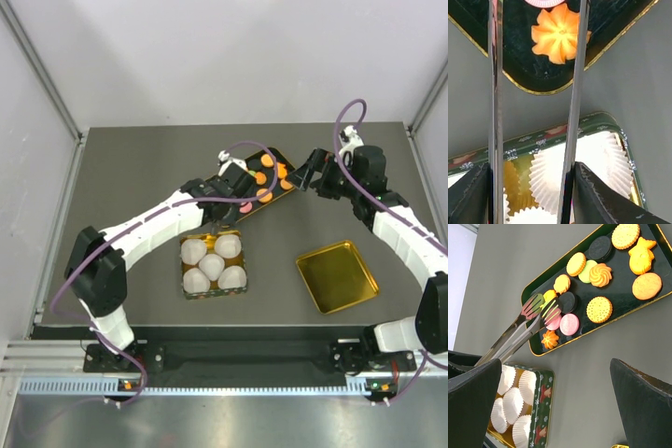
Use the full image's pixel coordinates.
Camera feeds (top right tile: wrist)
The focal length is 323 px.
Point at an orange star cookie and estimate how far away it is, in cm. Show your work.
Position in the image: (558, 31)
Edges: (551, 63), (557, 5)
Apparent span = sqrt((557 - 551)^2 + (63 - 5)^2) = 58 px
Actual span: about 4.1 cm
Depth = focal length * actual span / apparent span = 323 * 4.1 / 58 = 22.8 cm
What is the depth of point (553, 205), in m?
0.25
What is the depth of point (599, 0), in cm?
23.2
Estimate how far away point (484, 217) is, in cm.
13.0
